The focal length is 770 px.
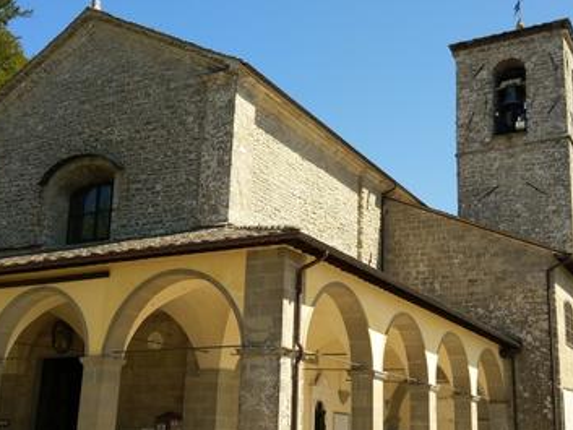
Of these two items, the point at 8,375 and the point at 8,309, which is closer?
the point at 8,309

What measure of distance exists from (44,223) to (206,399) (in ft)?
18.0

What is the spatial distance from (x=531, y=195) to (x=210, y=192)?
1062 centimetres

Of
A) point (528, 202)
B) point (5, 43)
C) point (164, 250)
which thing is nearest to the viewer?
point (164, 250)

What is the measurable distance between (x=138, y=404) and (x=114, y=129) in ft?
17.5

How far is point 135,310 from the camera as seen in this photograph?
405 inches

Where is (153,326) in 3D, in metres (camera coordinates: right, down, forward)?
(-2.32, 1.95, 13.41)

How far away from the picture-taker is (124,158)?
1473 centimetres

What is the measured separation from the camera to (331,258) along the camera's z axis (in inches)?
379

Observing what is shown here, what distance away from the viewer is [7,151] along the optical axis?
1662 centimetres

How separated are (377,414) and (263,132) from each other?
6.02m

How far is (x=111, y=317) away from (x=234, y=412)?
10.4 feet

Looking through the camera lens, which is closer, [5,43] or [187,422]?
[187,422]

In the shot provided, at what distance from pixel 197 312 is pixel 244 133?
133 inches

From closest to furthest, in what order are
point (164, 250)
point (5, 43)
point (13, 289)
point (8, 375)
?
1. point (164, 250)
2. point (13, 289)
3. point (8, 375)
4. point (5, 43)

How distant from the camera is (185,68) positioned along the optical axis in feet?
47.7

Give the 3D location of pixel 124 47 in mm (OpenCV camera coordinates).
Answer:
(-3247, -3341, 15572)

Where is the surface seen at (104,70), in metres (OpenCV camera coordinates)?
(-3.67, -2.91, 15.70)

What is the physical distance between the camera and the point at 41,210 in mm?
15504

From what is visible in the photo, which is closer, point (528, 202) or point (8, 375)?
point (8, 375)

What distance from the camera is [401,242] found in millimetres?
18474

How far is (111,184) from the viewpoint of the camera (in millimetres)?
15284

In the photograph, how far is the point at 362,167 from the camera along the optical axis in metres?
18.1
